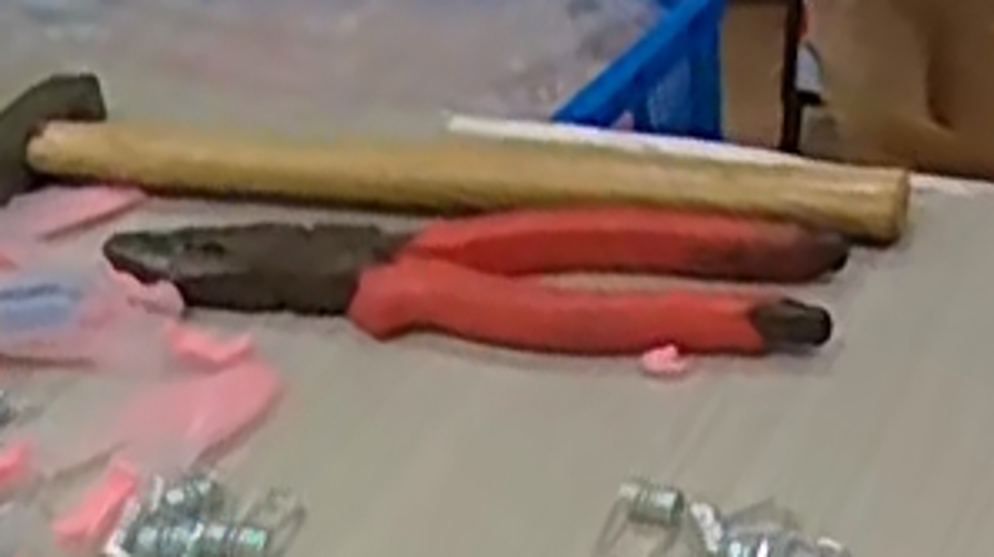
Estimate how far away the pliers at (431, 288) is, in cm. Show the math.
Edge pixels: (110, 260), (846, 260)
Physical size across the view ≈ 18.4 cm
Apparent size = 846 - 110 = 736 px
Focal length ≈ 1870 px
Depth = focal length * physical size / apparent size = 1870 * 18.4 / 736 = 46.8 cm
